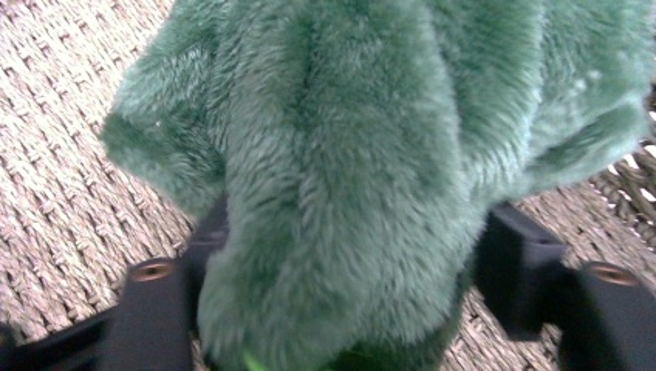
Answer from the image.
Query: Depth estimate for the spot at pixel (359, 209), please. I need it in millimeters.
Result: 66
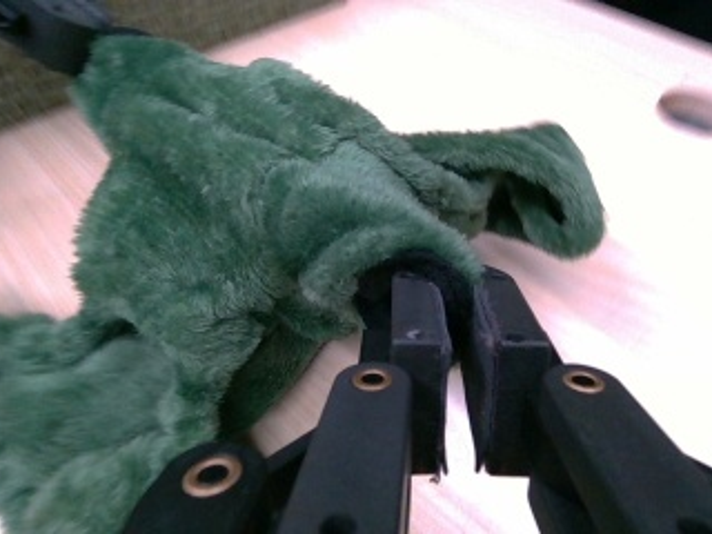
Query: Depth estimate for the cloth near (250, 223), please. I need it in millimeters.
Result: 131
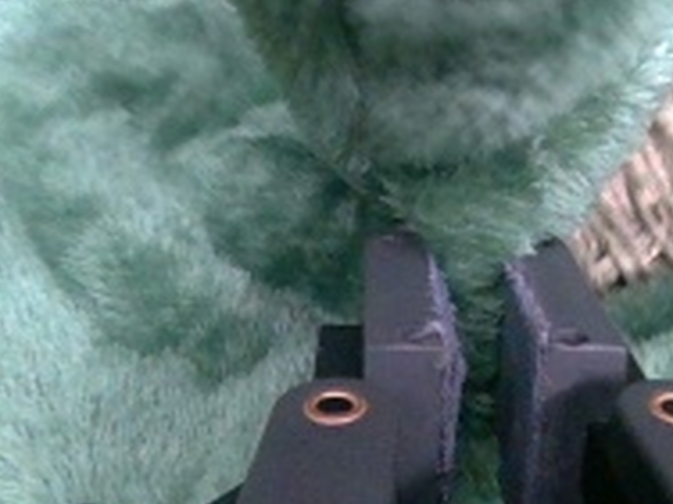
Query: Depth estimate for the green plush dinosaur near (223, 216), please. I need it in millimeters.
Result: 132
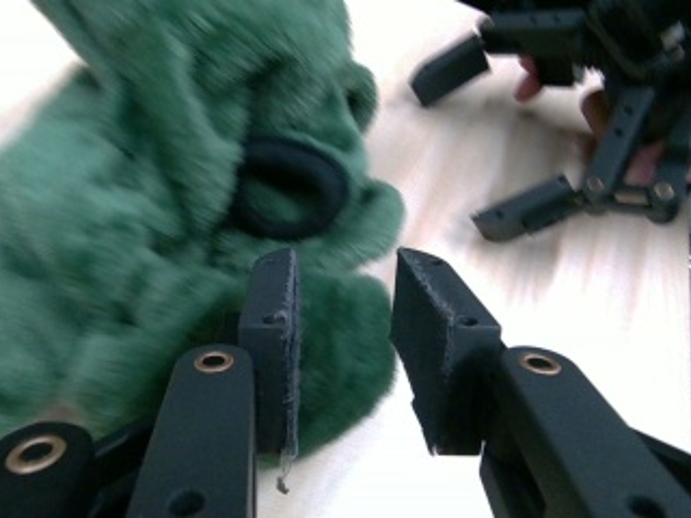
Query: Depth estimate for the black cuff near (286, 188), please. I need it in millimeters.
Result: 157
